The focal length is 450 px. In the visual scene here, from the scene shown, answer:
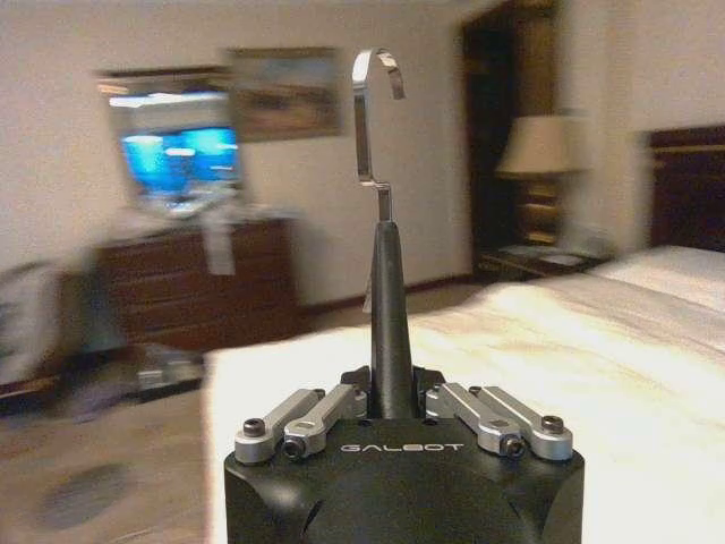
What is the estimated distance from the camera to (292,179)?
134.51 inches

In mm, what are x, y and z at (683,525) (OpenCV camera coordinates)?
(525, 407, 729)

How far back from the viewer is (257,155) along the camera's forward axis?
10.771ft

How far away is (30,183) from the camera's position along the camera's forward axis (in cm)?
283.1

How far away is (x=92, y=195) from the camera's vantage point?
9.730ft

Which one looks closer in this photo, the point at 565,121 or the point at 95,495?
the point at 95,495

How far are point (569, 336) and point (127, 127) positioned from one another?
2915 millimetres

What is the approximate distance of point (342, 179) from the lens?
355.3cm

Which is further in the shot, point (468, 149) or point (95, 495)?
point (468, 149)

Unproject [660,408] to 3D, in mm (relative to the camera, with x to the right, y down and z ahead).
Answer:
(679, 299, 1013)

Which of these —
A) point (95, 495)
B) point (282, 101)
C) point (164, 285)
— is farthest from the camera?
point (282, 101)

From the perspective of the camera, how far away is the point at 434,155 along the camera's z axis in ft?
12.399

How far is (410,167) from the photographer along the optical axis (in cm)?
373.0

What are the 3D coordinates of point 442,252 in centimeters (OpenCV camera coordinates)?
(70.0, -23.1, 402.0)

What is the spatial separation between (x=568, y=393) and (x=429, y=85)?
3.114 m

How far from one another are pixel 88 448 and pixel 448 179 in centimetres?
317.7

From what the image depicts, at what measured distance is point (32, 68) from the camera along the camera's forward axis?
2.708 meters

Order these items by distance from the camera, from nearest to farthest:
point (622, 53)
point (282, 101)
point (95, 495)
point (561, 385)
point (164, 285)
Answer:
point (561, 385), point (95, 495), point (622, 53), point (164, 285), point (282, 101)

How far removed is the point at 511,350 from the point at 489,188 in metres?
2.534

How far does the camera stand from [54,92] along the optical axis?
2773 millimetres

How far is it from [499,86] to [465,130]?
0.412 metres

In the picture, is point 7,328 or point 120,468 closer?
point 120,468

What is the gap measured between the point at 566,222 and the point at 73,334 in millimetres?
3085
